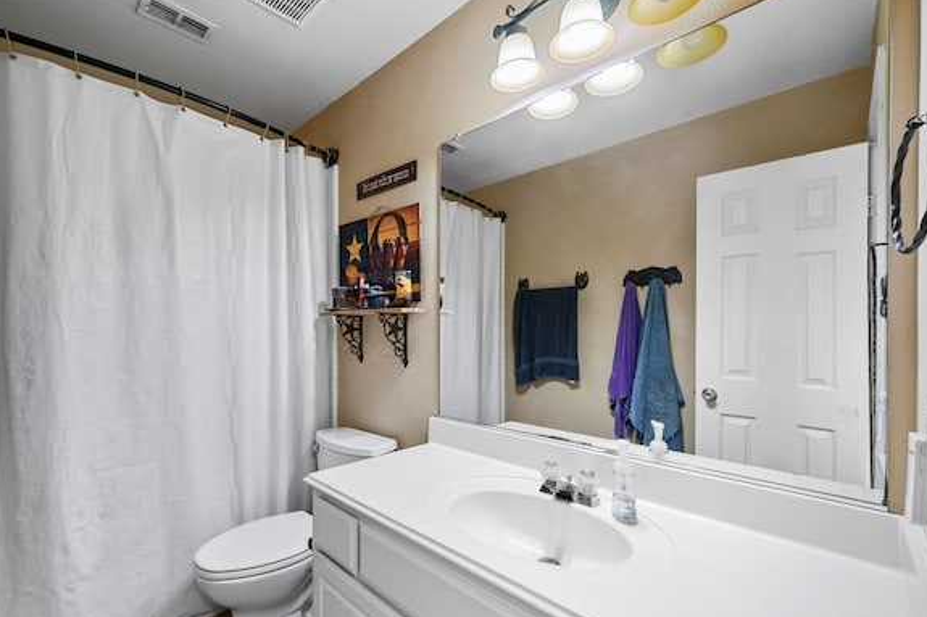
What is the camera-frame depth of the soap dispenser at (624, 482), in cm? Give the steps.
Edge pixels: (619, 439), (627, 525)
Actual size across the view ≈ 20.1 cm
Size in pixels = √((627 - 619)² + (525 - 439)²) = 86 px
Focal length ≈ 410 px
Distance from the camera = focal length × actual size / size in pixels = 410 × 20.1 / 86 = 95.8 cm
